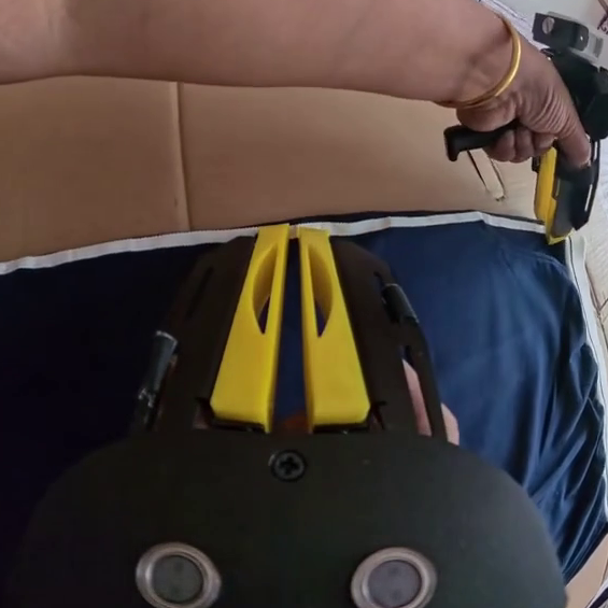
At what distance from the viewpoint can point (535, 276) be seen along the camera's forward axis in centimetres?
26.9

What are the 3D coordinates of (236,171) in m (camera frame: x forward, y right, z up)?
(0.206, -0.051, 0.097)

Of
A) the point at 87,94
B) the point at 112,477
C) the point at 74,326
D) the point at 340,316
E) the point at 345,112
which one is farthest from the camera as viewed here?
the point at 345,112

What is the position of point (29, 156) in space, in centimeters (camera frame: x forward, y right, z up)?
(15.7, -21.8, 10.2)

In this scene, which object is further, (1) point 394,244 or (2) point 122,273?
(1) point 394,244

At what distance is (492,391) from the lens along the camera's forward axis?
22.5cm

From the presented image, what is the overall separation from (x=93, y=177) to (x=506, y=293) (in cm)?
36.2

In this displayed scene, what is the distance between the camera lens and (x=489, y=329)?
23.6 centimetres

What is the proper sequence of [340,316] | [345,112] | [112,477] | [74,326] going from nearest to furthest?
1. [112,477]
2. [340,316]
3. [74,326]
4. [345,112]

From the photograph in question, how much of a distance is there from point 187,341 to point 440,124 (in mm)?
373

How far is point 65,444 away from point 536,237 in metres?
0.464

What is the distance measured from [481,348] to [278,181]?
21.4 cm

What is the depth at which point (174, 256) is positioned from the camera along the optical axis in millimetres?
177

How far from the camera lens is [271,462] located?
5.3cm

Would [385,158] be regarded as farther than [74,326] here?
Yes

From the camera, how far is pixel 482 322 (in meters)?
0.235

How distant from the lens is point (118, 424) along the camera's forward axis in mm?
149

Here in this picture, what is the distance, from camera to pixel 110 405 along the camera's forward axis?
15.0cm

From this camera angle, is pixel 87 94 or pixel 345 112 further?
pixel 345 112

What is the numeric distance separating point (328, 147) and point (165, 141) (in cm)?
13.8

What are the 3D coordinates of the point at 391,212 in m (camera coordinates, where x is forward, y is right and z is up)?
(0.239, 0.074, 0.074)

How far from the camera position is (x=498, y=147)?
0.618 feet

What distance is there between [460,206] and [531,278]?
0.358ft
